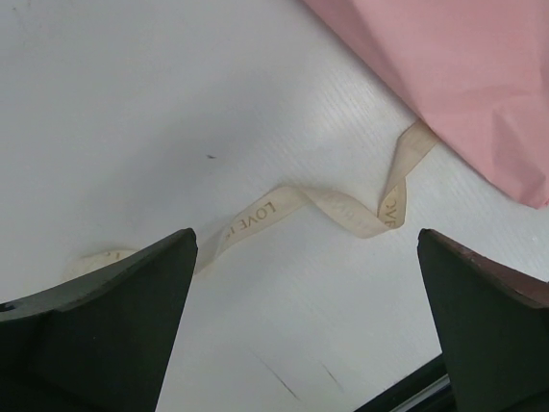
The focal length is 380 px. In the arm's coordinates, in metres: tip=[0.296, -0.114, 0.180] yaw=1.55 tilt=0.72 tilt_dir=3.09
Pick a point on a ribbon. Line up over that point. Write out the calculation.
Ribbon: at (288, 203)
Going straight down, the gripper lands at: (302, 182)
Gap right in the image ~ -0.011 m
Gap up in the image ~ -0.017 m
Image right, in the arm's axes = (cos(yaw), sin(yaw)) = (cos(1.55), sin(1.55)) = (0.021, 1.000)
Image up, in the arm's axes = (-sin(yaw), cos(yaw)) = (-1.000, 0.021)
Move = gap right * image right + gap up * image up = -0.011 * (0.021, 1.000) + (-0.017) * (-1.000, 0.021) = (0.017, -0.011) m
New position = tip + move = (0.296, -0.114) + (0.017, -0.011) = (0.313, -0.125) m
Length of the move = sqrt(0.017**2 + (-0.011)**2) = 0.02025 m
Already lined up (within 0.02 m)? 0.02025 >= 0.02, so no
